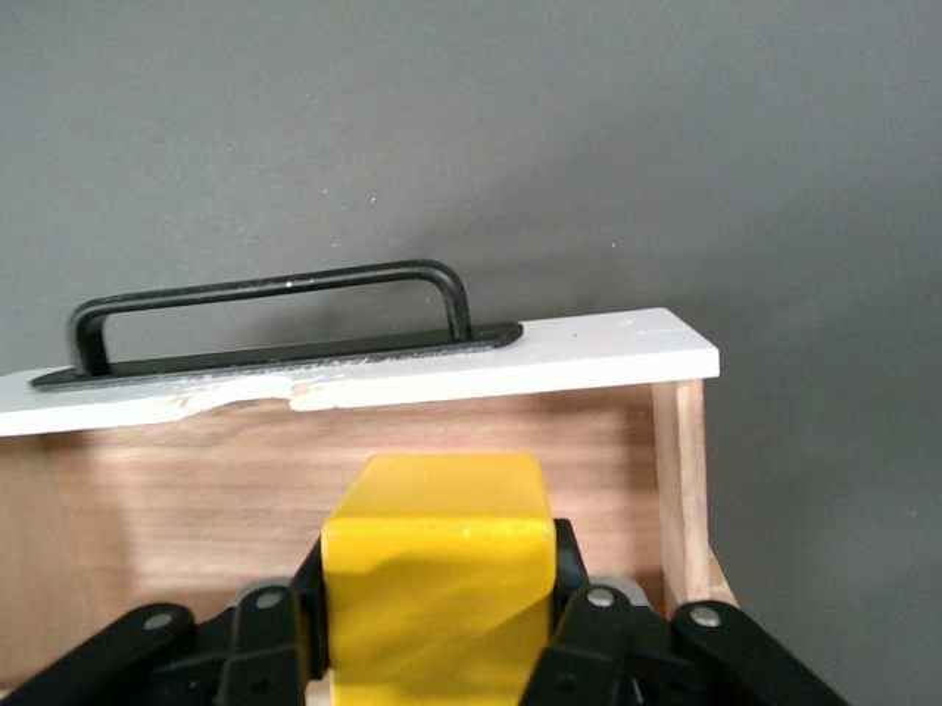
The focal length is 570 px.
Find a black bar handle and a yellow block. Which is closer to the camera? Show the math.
Black bar handle: pixel (86, 322), depth ≈ 22.9 cm
Yellow block: pixel (439, 543), depth ≈ 12.0 cm
Compare the depths: 12.0 < 22.9
Answer: yellow block
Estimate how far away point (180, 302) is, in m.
0.22
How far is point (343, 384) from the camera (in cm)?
19.3
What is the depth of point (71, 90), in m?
0.35
